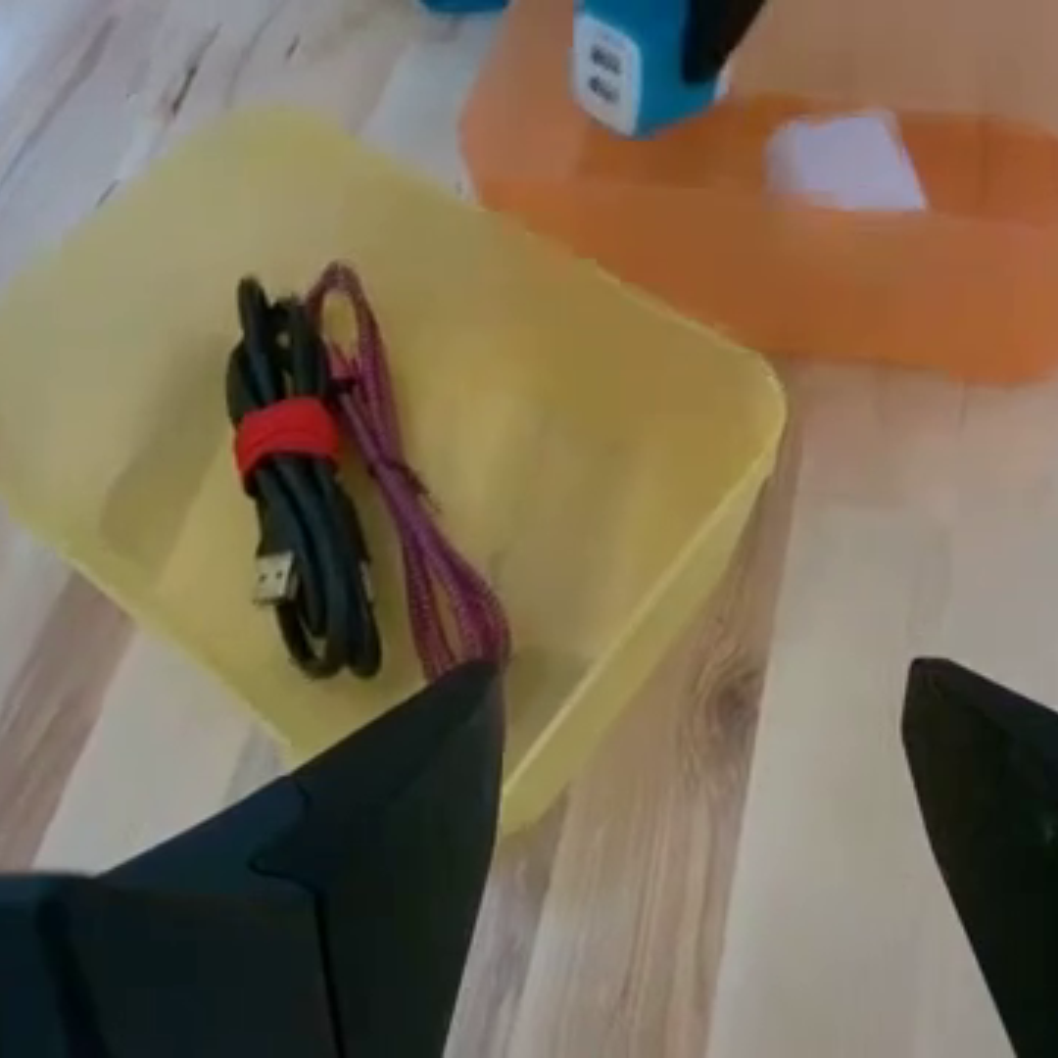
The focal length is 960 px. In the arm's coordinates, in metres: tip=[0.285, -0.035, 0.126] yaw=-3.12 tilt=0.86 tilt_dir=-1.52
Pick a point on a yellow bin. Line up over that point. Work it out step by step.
Yellow bin: pixel (592, 412)
Going straight down, the gripper lands at: (691, 894)
Gap right in the picture ≈ -0.025 m
Gap up in the picture ≈ 0.132 m
Picture right, in the arm's axes = (cos(yaw), sin(yaw)) = (cos(-3.12), sin(-3.12)) = (-1.000, -0.022)
Picture up, in the arm's axes = (-sin(yaw), cos(yaw)) = (0.022, -1.000)
Move = gap right · picture right + gap up · picture up = -0.025 · (-1.000, -0.022) + 0.132 · (0.022, -1.000) = (0.028, -0.131) m
Target = tip + move = (0.285, -0.035) + (0.028, -0.131) = (0.313, -0.166) m
Length of the move = √(0.028² + (-0.131)²) = 0.134 m
Lined up before the move (within 0.02 m)? 0.134 ≥ 0.02, so no
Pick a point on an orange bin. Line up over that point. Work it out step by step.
Orange bin: pixel (1035, 89)
Going straight down, the gripper lands at: (691, 894)
Gap right in the picture ≈ 0.129 m
Gap up in the picture ≈ 0.264 m
Picture right, in the arm's axes = (cos(yaw), sin(yaw)) = (cos(-3.12), sin(-3.12)) = (-1.000, -0.022)
Picture up, in the arm's axes = (-sin(yaw), cos(yaw)) = (0.022, -1.000)
Move = gap right · picture right + gap up · picture up = 0.129 · (-1.000, -0.022) + 0.264 · (0.022, -1.000) = (-0.123, -0.267) m
Target = tip + move = (0.285, -0.035) + (-0.123, -0.267) = (0.162, -0.302) m
Length of the move = √((-0.123)² + (-0.267)²) = 0.294 m
Lined up before the move (within 0.02 m)? 0.294 ≥ 0.02, so no
